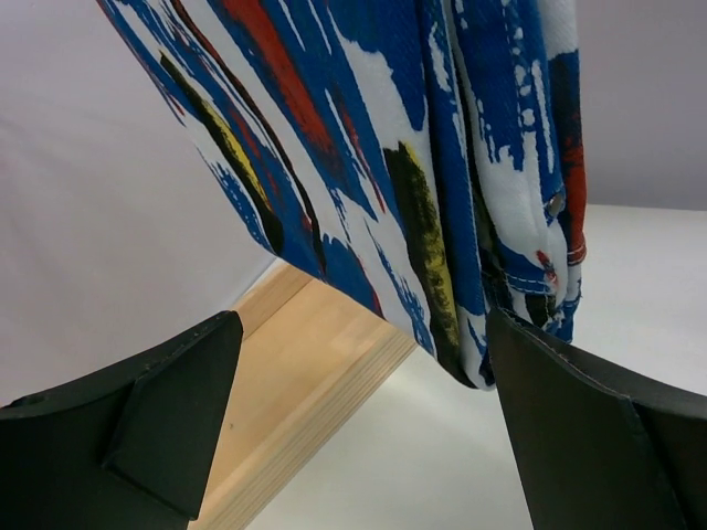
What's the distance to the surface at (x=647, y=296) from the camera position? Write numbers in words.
Forty-one centimetres

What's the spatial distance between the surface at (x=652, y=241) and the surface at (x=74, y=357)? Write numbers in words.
Seventy-one centimetres

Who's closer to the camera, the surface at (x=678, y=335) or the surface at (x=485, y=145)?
The surface at (x=485, y=145)

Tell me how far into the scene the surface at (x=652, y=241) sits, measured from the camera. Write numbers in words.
Forty-five centimetres

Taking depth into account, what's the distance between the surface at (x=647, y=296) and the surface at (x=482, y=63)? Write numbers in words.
Forty-one centimetres

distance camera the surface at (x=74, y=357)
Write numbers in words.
Fifty-six centimetres

